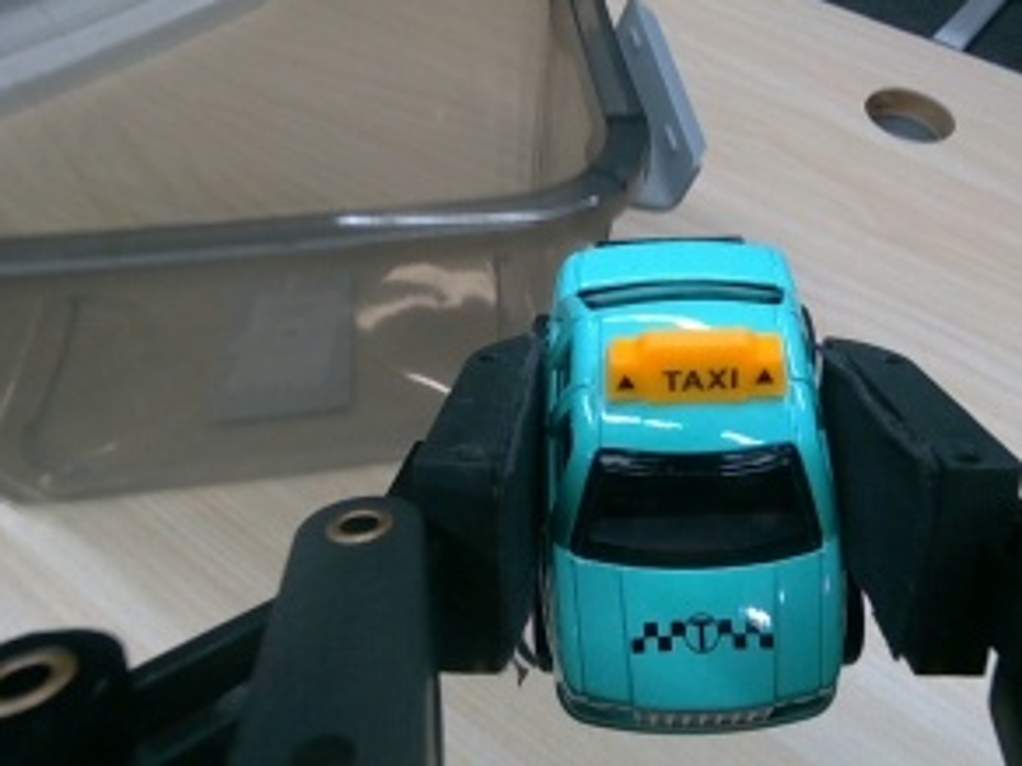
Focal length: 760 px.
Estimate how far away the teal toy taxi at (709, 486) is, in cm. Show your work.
Physical size: about 3.1 cm
Edges: (547, 486), (831, 486)
Size in pixels = 831 - 547 = 284 px
Distance from the camera = focal length * physical size / size in pixels = 760 * 3.1 / 284 = 8.3 cm
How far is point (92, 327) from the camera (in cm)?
17.4
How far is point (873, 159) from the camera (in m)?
0.39
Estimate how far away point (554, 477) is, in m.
0.09
